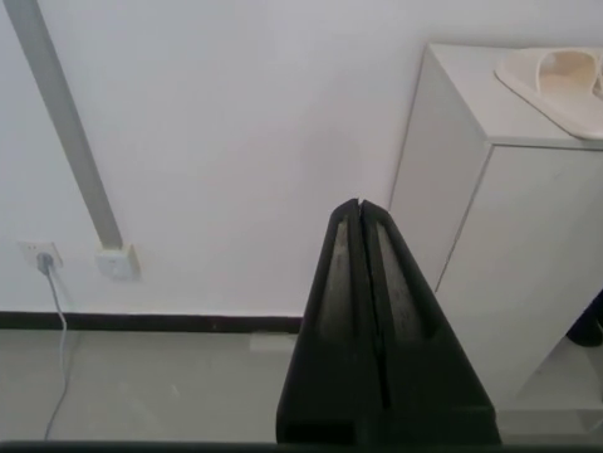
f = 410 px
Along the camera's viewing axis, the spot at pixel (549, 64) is 52 centimetres out.
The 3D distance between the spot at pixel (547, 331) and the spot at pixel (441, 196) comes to 36 centimetres.
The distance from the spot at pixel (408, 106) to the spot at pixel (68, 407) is 104 centimetres.
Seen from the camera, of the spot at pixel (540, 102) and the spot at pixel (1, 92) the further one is the spot at pixel (1, 92).
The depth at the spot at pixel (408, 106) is 75 centimetres.
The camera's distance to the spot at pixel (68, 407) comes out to 101 centimetres.
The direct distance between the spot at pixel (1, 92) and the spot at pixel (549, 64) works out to 86 centimetres.
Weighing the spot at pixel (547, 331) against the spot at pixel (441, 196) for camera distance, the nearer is the spot at pixel (441, 196).
